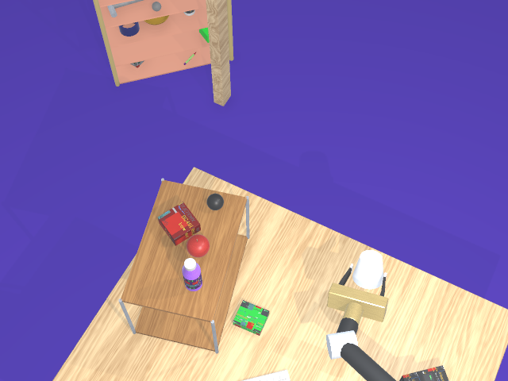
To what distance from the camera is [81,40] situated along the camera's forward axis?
3752mm

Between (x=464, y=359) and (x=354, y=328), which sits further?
(x=464, y=359)

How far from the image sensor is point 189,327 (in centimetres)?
212.0

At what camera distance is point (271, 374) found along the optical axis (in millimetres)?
2047

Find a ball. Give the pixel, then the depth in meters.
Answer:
(215, 202), 1.993 meters

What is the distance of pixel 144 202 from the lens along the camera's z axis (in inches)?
129.14

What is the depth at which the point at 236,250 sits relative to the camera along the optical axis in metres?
2.24

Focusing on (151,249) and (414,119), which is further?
(414,119)

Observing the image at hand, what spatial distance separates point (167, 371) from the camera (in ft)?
6.78

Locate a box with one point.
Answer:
[251, 317]

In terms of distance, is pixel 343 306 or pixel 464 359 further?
pixel 464 359

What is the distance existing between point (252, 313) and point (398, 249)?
122.0 cm

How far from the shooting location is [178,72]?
3.65m

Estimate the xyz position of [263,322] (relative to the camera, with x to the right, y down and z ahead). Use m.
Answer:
(0.029, 0.384, 2.109)

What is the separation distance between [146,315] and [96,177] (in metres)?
1.34

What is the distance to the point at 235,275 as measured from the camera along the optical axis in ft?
7.22

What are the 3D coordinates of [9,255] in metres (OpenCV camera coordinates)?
(-1.058, 0.280, 3.150)

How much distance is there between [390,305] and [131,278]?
2.551 feet

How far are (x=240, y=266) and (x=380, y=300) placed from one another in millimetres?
515
